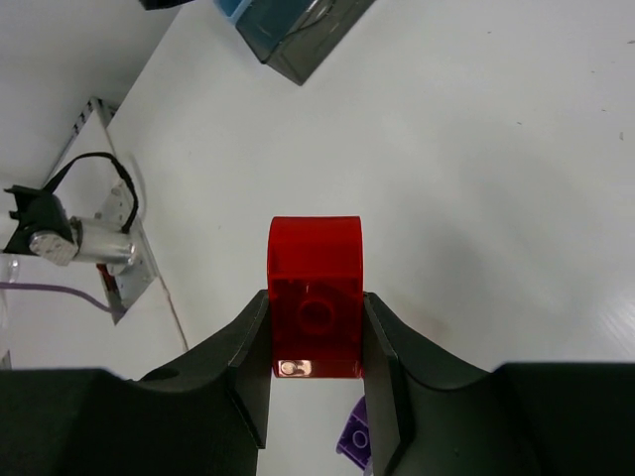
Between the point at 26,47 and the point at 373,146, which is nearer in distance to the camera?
the point at 373,146

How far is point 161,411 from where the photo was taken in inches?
1.80

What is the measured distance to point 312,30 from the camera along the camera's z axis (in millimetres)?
407

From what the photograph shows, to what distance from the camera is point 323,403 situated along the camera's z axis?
0.39 meters

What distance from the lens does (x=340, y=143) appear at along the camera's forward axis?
41.3 centimetres

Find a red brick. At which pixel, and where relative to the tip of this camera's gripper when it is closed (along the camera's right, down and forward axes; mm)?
(316,268), offset (0, -13, -21)

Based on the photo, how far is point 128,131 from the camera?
2.186ft

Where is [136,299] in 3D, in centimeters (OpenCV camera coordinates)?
(-28.3, 8.6, 58.3)

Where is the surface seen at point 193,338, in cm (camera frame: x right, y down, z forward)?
(-17.0, 12.5, 50.7)

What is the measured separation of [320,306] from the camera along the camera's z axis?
0.13m

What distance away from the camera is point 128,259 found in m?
0.59

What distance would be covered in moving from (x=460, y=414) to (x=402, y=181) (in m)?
0.34

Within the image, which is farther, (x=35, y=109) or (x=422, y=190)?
(x=35, y=109)

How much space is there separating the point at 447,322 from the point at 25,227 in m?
0.50

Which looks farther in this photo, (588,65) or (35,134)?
(35,134)

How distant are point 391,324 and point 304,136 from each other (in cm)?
36.8

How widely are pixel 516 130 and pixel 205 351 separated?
31.6 centimetres

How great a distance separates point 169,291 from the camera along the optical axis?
550 millimetres
